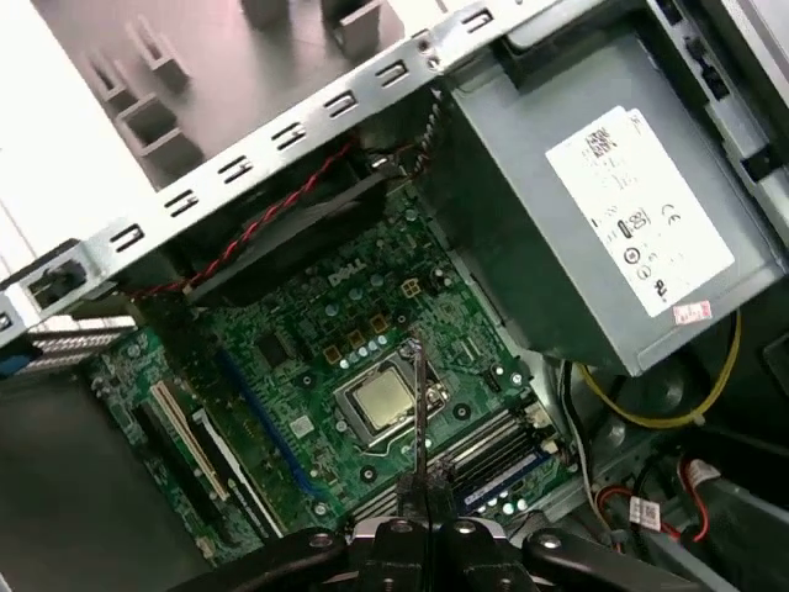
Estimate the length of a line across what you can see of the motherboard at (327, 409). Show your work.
Real size ≈ 24.6 cm
Edge pixels: (158, 484), (498, 335)
Apparent size = √((498 − 158)² + (484 − 335)²) = 371 px
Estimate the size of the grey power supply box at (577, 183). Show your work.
Real size ≈ 13.4 cm
Edge pixels: (496, 60), (683, 345)
Apparent size = √((683 − 496)² + (345 − 60)²) = 341 px
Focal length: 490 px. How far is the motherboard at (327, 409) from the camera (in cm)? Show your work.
Distance = focal length × real size / apparent size = 490 × 24.6 / 371 = 32.5 cm
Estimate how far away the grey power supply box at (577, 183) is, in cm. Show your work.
Distance = focal length × real size / apparent size = 490 × 13.4 / 341 = 19.3 cm
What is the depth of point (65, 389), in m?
0.296
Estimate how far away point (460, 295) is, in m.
0.332
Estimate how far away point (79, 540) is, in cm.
22.7
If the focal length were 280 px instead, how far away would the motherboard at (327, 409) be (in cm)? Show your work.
Distance = focal length × real size / apparent size = 280 × 24.6 / 371 = 18.6 cm
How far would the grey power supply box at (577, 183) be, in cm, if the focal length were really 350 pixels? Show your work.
Distance = focal length × real size / apparent size = 350 × 13.4 / 341 = 13.8 cm
